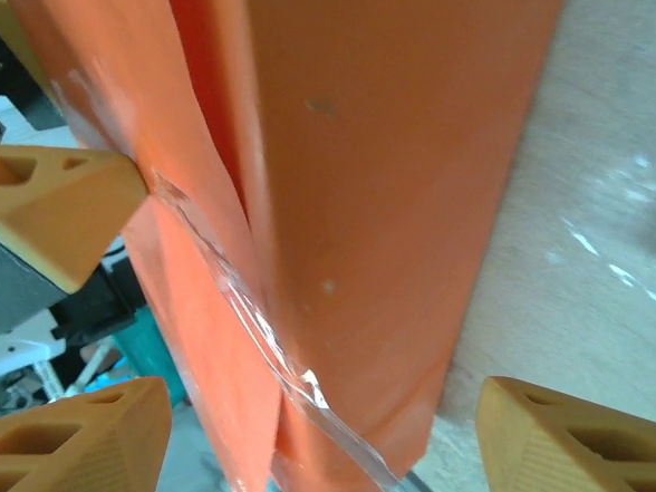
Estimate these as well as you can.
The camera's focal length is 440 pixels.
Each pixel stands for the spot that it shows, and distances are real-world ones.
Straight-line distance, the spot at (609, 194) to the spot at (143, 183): 0.117 m.
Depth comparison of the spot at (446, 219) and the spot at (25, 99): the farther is the spot at (25, 99).
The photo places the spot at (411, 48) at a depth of 0.068 m.
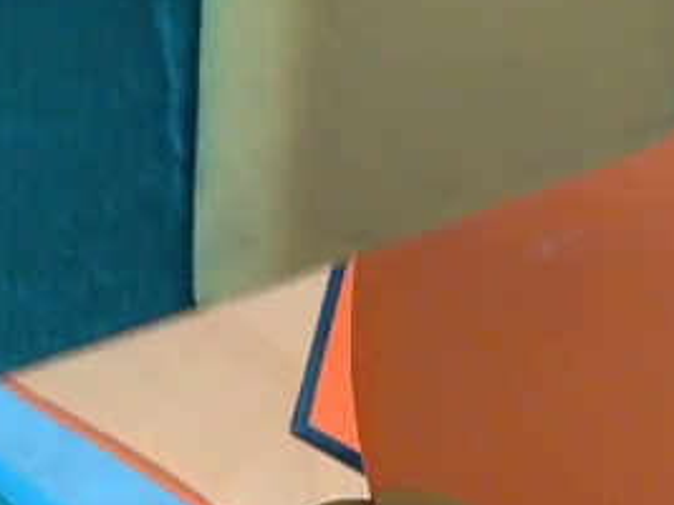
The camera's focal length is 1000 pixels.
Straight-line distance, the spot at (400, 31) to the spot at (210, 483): 0.298 m.
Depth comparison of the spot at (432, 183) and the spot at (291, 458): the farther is the spot at (291, 458).
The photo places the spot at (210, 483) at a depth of 0.336 m.
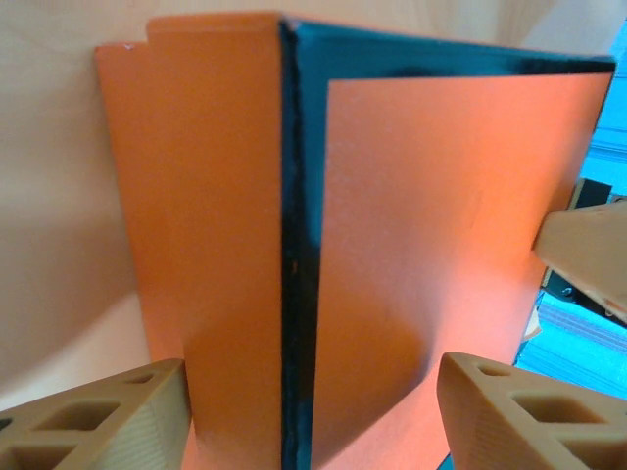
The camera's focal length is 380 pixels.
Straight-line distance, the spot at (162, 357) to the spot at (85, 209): 0.047 m.
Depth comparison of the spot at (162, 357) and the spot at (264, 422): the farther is the spot at (162, 357).
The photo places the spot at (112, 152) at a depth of 0.093 m.
